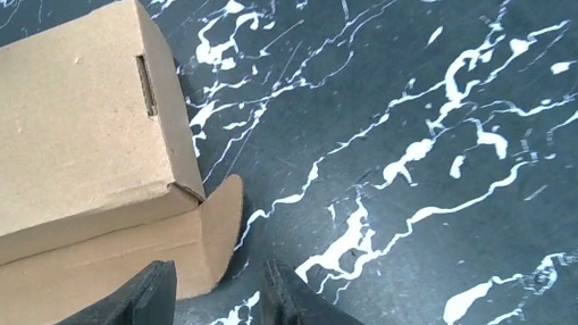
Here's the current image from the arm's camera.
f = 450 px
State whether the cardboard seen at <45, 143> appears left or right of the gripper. left
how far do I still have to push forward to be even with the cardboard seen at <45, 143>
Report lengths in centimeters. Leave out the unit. 7.0
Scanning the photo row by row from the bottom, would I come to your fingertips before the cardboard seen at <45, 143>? yes
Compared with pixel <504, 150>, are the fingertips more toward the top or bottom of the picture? bottom
